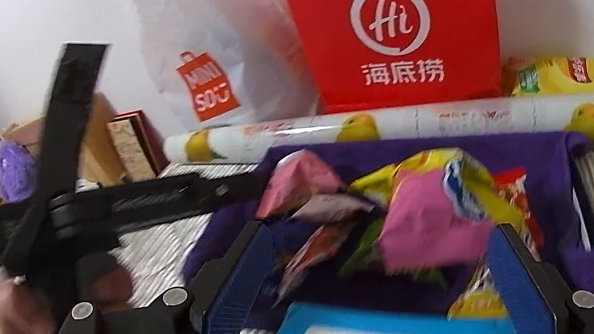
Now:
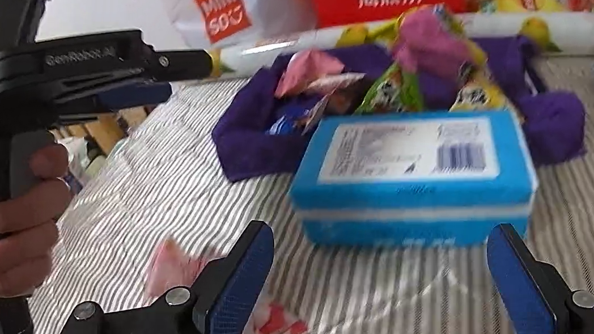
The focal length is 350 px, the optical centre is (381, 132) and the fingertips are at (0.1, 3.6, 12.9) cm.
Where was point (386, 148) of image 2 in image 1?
out of view
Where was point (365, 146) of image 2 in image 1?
out of view
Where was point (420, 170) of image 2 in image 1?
out of view
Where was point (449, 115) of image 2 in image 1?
[457, 327]
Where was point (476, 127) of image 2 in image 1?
out of view
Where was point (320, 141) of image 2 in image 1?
out of view
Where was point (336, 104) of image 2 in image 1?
[324, 246]
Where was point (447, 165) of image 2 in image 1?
out of view
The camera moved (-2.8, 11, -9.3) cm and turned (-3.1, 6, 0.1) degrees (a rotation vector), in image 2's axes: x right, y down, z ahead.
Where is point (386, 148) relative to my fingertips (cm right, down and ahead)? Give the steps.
In image 1: out of view, so can't triangulate
Depth: about 24.2 cm
Right of the camera = (x - centre x) * depth / focal length = (386 - 381) * 24.2 / 350 = 0.3 cm
Down from the camera = (y - centre y) * depth / focal length = (148 - 132) * 24.2 / 350 = 1.1 cm
From the fingertips = (right, down, depth) - fingertips = (0.3, 1.1, 24.2) - (0.1, 3.6, 12.9) = (0.2, -2.5, 11.3) cm
Between the fingers? no
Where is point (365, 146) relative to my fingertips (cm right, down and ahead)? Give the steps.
In image 1: out of view, so can't triangulate
Depth: about 24.7 cm
Right of the camera = (x - centre x) * depth / focal length = (365 - 381) * 24.7 / 350 = -1.1 cm
Down from the camera = (y - centre y) * depth / focal length = (146 - 132) * 24.7 / 350 = 1.0 cm
From the fingertips = (right, down, depth) - fingertips = (-1.1, 1.0, 24.7) - (0.1, 3.6, 12.9) = (-1.2, -2.6, 11.8) cm
Between the fingers? no
